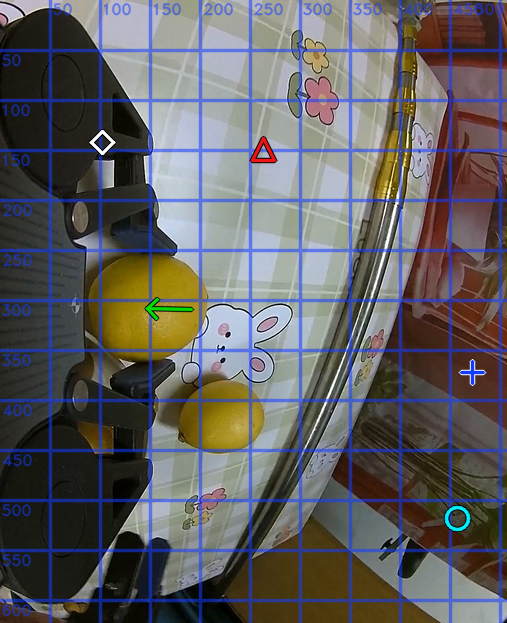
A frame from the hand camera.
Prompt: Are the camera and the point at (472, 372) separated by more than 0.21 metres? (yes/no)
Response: Yes

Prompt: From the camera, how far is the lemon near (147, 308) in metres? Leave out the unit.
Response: 0.116

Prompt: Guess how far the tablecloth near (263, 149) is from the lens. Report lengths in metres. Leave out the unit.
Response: 0.177

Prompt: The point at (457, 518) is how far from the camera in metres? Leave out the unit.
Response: 0.436

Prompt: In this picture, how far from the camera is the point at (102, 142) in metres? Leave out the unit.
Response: 0.061

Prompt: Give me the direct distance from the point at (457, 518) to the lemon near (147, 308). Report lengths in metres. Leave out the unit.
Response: 0.751

